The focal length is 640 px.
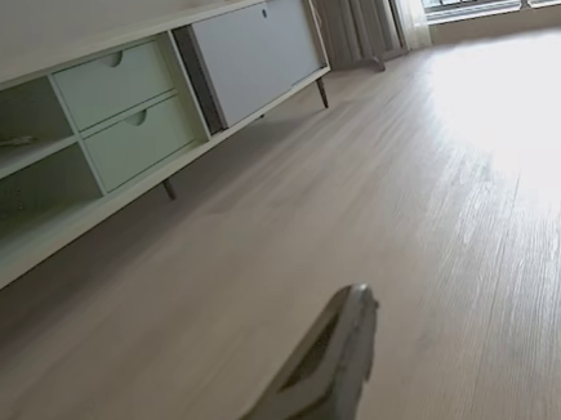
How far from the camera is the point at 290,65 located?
2555 mm

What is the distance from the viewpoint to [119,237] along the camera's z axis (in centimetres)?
202.1

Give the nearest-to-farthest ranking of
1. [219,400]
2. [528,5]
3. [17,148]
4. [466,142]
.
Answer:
[219,400], [17,148], [466,142], [528,5]

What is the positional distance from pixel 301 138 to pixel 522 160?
1044 millimetres

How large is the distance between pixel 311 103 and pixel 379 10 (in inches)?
32.85

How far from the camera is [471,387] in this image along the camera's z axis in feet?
2.949

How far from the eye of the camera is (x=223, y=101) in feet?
6.930

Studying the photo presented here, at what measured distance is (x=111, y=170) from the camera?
1735 mm

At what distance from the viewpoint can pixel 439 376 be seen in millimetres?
949

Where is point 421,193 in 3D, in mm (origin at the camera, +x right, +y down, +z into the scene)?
(351, -40, 1635)

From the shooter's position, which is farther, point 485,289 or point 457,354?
point 485,289

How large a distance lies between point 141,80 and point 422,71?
1628 mm

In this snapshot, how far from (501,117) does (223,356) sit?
1.283m

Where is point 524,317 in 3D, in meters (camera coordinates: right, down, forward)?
(0.391, 0.183, 1.004)

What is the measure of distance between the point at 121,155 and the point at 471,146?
36.85 inches

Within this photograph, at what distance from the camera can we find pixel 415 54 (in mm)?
3607

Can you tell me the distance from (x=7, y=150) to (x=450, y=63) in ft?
6.900

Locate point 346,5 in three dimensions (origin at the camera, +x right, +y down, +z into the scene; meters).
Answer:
(0.342, -1.104, 3.503)

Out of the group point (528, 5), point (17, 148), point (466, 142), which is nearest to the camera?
point (17, 148)

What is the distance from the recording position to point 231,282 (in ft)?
4.971

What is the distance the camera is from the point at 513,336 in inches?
38.10

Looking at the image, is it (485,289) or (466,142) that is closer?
(485,289)

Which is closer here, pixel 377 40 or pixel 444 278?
pixel 444 278
